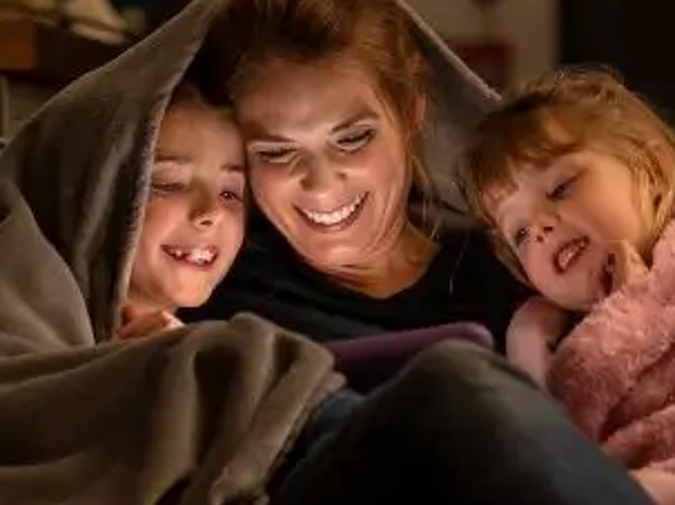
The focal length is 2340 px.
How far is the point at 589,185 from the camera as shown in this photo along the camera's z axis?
1.99m

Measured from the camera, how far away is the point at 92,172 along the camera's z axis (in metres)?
2.02

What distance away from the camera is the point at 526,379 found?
1666 mm

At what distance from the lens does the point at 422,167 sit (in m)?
2.18

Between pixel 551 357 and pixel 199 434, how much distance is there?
33 centimetres

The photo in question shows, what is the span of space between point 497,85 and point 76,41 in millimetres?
1373

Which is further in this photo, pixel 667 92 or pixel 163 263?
pixel 667 92

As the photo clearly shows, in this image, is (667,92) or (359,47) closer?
(359,47)

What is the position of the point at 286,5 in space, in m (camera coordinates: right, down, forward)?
(-0.05, -0.22, 2.09)

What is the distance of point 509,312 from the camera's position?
6.95ft

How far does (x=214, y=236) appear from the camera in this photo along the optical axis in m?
2.07

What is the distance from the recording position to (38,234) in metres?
2.00

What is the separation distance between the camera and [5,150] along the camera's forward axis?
212cm

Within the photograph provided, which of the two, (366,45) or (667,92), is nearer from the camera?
(366,45)

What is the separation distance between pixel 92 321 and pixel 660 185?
0.50 meters

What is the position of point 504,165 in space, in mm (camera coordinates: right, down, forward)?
(144, -75, 2019)

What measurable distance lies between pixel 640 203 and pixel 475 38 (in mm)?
2521

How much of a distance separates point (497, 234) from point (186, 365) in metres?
0.37

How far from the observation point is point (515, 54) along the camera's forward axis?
4472 millimetres

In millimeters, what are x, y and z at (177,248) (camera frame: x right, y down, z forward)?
(-139, -4, 2056)

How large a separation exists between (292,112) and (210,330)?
0.95ft
